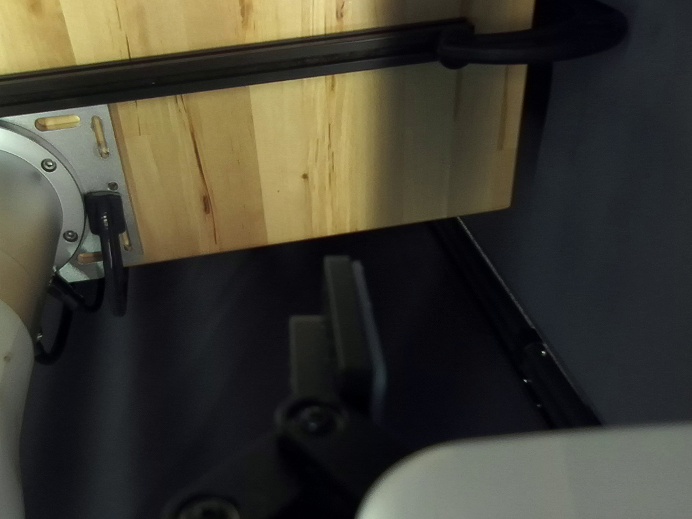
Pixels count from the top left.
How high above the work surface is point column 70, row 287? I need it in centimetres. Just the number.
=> 2.0
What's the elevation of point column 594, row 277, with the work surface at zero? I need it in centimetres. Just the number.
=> 2.2
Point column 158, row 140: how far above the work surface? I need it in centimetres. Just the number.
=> 0.0
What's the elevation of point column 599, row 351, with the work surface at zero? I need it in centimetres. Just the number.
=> 5.0
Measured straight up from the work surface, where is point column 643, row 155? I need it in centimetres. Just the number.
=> 4.2
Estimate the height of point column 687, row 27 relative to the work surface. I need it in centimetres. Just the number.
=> 5.0
